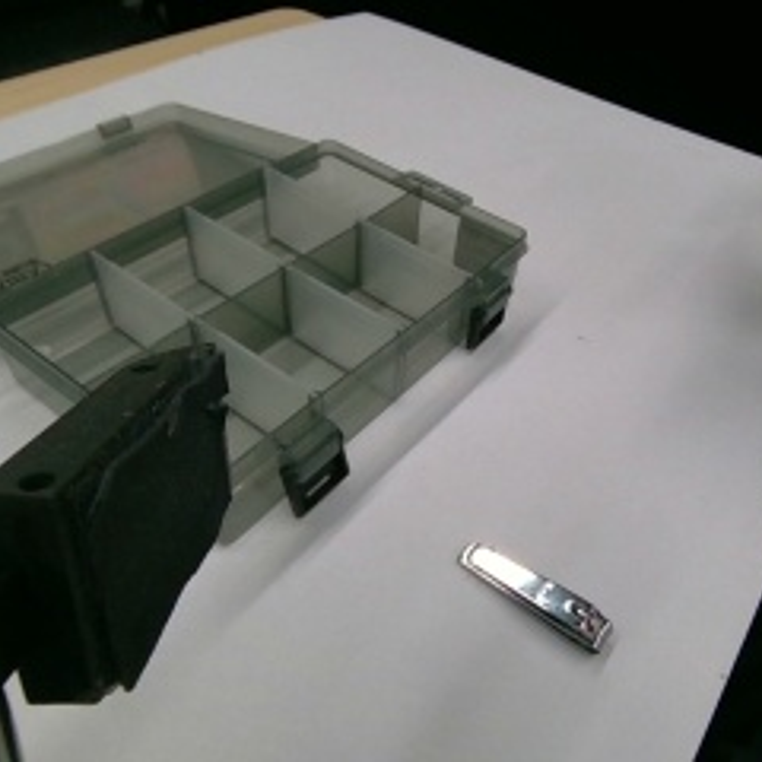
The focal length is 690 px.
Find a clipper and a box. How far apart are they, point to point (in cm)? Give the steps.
Clipper: pixel (538, 598), depth ~ 23.6 cm
Box: pixel (185, 271), depth ~ 33.6 cm
Gap in the image plane ~ 20.6 cm
Depth gap = 33.6 - 23.6 = 10.0 cm
Distance = sqrt(gap in the image plane**2 + depth gap**2) = sqrt(20.6**2 + 10.0**2) = 22.9 cm
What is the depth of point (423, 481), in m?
0.274
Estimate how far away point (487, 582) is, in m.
0.246
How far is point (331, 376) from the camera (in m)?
0.307
